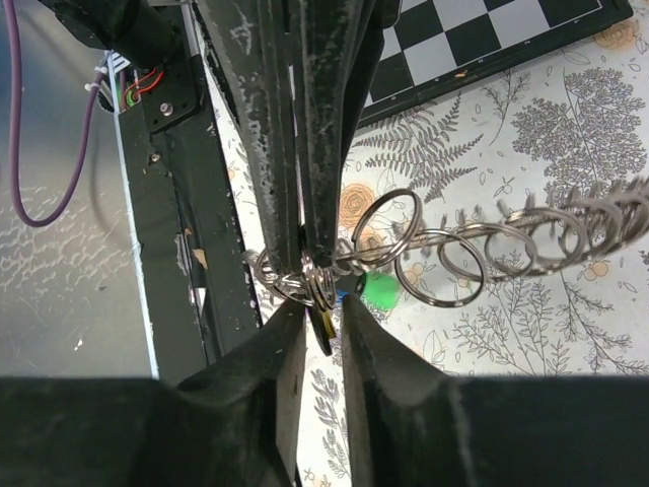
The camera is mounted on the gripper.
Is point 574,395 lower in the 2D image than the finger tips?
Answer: Yes.
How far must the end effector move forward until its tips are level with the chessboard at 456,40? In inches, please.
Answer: Estimated 10.8 in.
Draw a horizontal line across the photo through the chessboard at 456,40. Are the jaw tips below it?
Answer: Yes.
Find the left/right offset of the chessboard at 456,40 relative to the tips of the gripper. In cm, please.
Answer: Close to 10.7 cm right.
